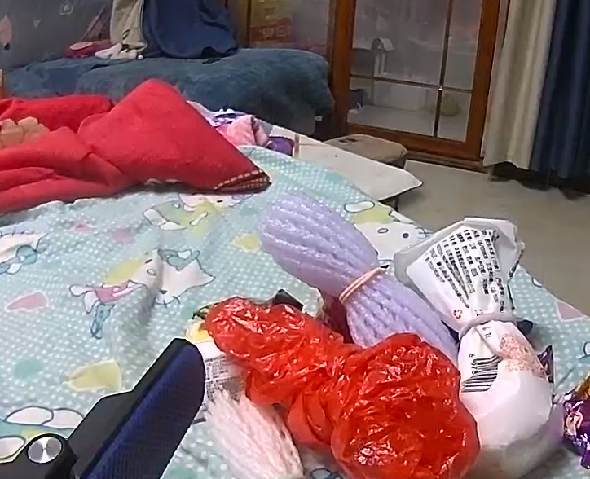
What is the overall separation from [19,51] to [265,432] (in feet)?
9.308

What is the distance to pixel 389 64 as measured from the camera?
2.502m

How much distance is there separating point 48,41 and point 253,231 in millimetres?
2685

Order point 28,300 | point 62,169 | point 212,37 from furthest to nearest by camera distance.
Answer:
point 212,37 > point 62,169 > point 28,300

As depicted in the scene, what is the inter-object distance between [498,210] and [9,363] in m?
1.878

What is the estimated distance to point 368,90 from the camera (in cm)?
262.4

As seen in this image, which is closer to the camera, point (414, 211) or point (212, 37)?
point (414, 211)

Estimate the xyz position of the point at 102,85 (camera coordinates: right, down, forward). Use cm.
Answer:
(-84.7, -62.9, 196.4)

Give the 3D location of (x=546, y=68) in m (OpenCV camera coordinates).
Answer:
(1.007, -0.707, 1.777)

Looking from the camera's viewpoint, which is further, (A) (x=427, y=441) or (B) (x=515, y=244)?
(B) (x=515, y=244)

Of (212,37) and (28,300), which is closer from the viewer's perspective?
(28,300)

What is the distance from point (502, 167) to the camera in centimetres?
222.4

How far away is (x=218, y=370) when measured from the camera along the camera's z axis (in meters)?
0.265

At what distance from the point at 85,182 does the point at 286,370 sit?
1.297ft

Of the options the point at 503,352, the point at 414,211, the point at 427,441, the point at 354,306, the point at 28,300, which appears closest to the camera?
the point at 427,441

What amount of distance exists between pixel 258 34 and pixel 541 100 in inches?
65.39

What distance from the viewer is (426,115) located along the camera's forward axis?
250.6cm

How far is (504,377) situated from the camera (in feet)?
0.690

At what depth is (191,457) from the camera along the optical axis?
24.0cm

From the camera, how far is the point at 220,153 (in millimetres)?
545

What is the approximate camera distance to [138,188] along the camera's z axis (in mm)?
560

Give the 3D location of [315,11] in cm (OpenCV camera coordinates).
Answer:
(7.4, -123.0, 253.5)

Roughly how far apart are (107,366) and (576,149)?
211.6 cm
